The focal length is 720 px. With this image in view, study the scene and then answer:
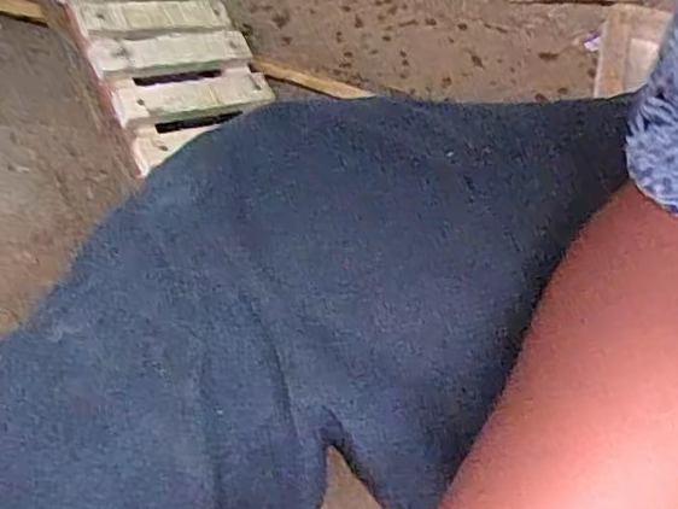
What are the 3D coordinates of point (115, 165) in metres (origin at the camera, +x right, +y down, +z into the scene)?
(-0.161, -0.064, 0.519)

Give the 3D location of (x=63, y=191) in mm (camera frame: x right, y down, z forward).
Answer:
(-188, -43, 491)

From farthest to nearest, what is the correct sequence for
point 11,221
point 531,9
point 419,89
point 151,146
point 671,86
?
point 531,9
point 419,89
point 151,146
point 11,221
point 671,86

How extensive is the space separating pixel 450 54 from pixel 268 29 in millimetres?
179

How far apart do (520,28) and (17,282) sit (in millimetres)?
665

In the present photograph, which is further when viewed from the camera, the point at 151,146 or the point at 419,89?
the point at 419,89

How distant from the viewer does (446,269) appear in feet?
1.01

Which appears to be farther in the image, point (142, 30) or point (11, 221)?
point (142, 30)

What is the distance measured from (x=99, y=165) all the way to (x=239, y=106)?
0.368ft

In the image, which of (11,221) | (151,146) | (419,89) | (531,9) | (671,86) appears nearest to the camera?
(671,86)

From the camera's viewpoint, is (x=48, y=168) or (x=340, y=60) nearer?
(x=48, y=168)

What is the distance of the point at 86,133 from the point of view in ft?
1.74

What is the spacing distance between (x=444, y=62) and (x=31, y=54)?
370mm

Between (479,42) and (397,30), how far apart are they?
8.6 cm

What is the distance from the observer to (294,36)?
697 millimetres

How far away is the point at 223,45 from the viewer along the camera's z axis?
1.852 ft

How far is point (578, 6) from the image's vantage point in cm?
91.7

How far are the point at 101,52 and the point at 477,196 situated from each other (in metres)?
0.33

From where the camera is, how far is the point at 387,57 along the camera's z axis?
2.298 feet

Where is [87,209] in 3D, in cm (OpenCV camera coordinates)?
(-17.2, -3.1, 49.3)

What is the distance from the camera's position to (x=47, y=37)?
0.56m

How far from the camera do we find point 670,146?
0.812ft

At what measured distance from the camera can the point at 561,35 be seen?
0.88 metres
